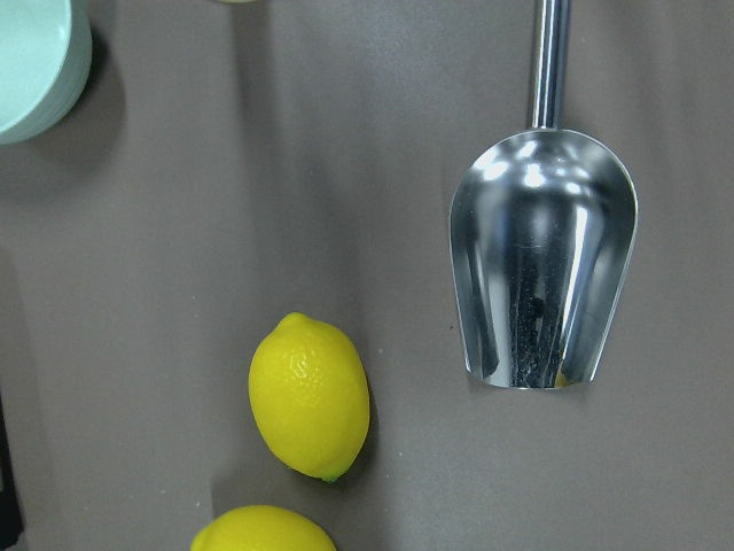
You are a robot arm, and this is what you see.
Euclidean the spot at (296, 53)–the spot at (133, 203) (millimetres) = 146
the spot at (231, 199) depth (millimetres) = 346
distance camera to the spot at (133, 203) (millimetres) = 353
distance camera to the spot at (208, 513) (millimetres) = 342
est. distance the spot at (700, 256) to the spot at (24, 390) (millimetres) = 440
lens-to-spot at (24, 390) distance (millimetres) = 358
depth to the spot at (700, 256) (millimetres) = 313
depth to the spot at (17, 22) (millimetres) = 359
